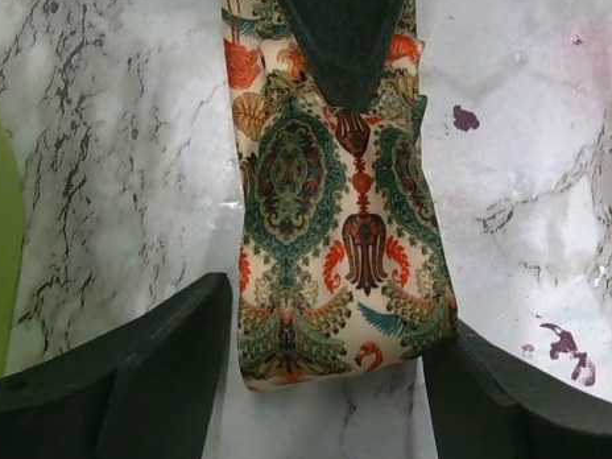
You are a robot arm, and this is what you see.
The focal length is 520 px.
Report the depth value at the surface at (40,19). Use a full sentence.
The scene depth at the surface at (40,19) is 160 mm.
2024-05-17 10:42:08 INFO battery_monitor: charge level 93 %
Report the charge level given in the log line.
The charge level is 93 %.
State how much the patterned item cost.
I can't tell its price from the photo.
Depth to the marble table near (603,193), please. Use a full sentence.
From the viewpoint of this photo, the marble table near (603,193) is 164 mm away.
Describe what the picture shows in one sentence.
A strip of ornately patterned cloth-like material lies on a marbled white and grey surface, with dark gripper fingers at the bottom of the view and a dark tapered object at the top.
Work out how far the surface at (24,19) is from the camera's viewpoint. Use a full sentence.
The estimated depth of the surface at (24,19) from the camera is 160 mm.
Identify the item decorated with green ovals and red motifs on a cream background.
It looks like a folded strip of patterned fabric or similar flexible material.
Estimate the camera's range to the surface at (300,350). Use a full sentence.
From the viewpoint of this photo, the surface at (300,350) is 110 mm away.
